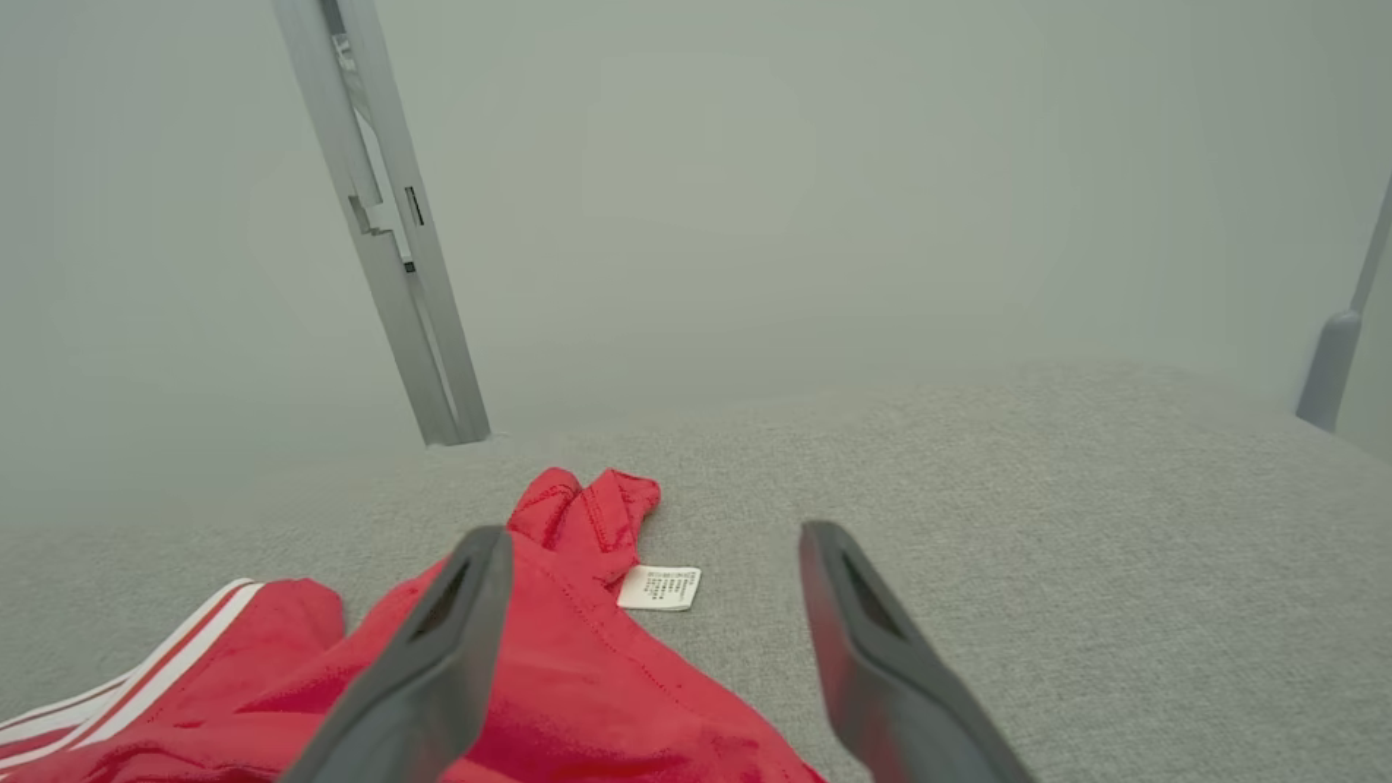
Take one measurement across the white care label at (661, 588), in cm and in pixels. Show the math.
Actual size ~ 3.1 cm
Edges: (620, 587), (695, 589)
Apparent size = sqrt((695 - 620)**2 + (589 - 587)**2) = 75 px
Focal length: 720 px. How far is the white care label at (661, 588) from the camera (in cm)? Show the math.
Distance = focal length * actual size / apparent size = 720 * 3.1 / 75 = 29.8 cm
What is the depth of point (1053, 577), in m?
0.277
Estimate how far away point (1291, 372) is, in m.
0.769
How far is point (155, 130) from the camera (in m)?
0.642
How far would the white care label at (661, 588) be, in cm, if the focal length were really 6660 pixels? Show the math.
Distance = focal length * actual size / apparent size = 6660 * 3.1 / 75 = 275.3 cm
